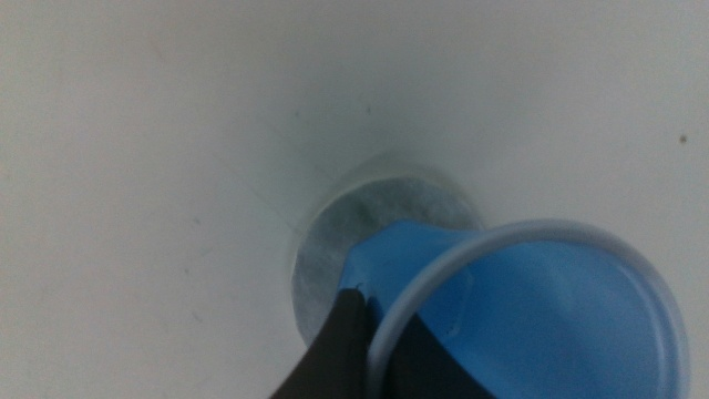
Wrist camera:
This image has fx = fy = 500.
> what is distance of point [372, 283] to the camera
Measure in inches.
7.2
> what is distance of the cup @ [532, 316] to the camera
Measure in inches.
7.3
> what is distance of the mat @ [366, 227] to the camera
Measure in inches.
8.2
